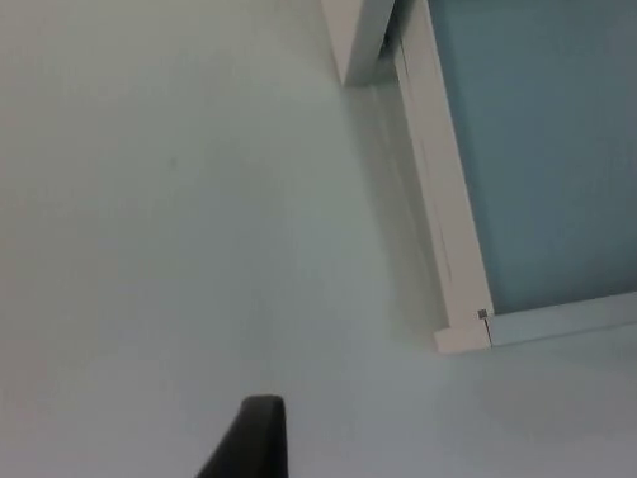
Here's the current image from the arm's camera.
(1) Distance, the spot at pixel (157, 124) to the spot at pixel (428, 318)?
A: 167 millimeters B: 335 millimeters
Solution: A
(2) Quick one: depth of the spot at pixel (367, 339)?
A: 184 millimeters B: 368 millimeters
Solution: B
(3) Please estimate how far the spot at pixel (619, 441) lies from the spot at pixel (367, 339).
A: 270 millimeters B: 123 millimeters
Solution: B
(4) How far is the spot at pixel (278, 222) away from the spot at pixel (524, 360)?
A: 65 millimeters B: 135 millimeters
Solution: B
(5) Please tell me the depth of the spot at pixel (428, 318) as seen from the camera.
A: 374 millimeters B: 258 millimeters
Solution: A
